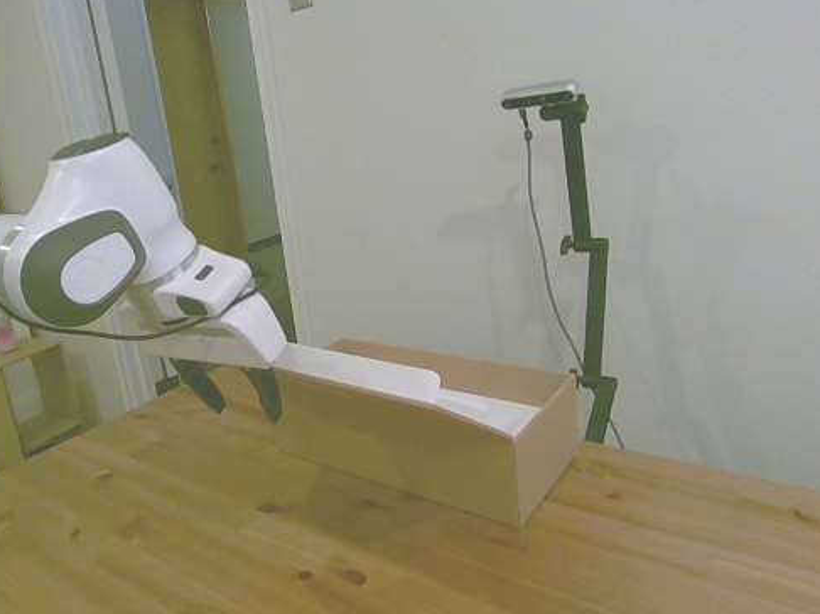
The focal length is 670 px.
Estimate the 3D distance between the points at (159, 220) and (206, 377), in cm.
23.3
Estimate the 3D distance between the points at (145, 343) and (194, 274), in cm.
15.5
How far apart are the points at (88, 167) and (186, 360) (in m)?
0.26
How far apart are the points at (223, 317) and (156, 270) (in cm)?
7.6
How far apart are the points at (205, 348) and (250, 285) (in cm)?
9.4
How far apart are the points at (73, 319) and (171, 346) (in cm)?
17.8
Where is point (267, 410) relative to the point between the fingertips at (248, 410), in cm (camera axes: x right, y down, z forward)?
2.6, -0.8, -4.3
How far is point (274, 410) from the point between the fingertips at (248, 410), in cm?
5.2
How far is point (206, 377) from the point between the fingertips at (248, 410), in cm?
6.3
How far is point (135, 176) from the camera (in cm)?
58.8
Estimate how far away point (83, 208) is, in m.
0.56
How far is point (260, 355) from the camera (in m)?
0.65
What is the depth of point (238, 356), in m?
0.67
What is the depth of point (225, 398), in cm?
79.8
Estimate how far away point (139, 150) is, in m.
0.60
